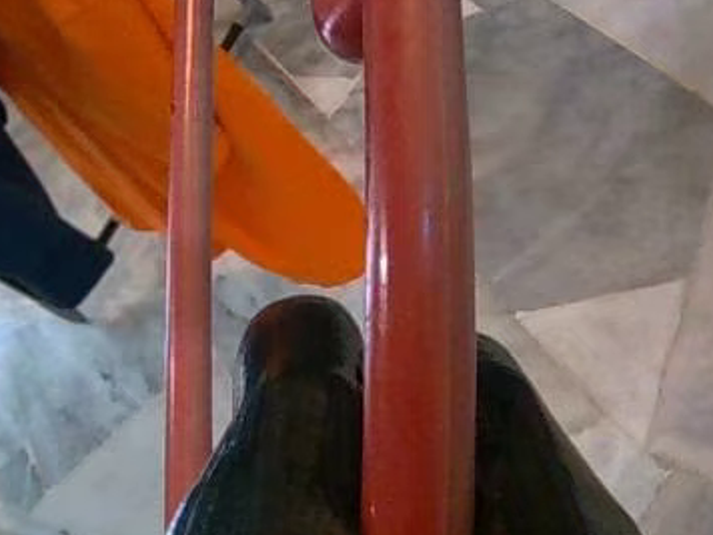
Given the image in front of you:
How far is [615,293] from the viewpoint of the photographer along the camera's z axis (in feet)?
2.743

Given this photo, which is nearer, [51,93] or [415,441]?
[415,441]

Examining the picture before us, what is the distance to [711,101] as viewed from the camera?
0.897 m

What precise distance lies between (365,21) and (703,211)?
850 mm

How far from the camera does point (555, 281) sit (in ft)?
2.842

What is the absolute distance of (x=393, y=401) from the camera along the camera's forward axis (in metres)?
0.061

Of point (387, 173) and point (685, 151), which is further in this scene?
point (685, 151)

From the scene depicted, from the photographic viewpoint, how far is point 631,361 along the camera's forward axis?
79.7cm

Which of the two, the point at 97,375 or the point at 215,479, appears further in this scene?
the point at 97,375

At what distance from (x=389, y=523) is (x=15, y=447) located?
1.174 m

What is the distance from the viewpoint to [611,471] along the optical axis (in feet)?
2.472

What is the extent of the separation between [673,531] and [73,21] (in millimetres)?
637

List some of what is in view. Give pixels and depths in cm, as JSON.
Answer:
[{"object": "thick pink bar", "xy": [415, 211], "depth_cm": 6.4}]

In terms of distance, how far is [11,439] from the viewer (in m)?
1.116

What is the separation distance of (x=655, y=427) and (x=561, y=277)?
185 millimetres

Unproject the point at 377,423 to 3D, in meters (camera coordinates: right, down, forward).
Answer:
(0.002, 0.012, 0.062)

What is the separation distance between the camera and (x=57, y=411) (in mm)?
1098

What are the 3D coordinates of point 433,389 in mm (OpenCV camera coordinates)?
(6, 9, 61)
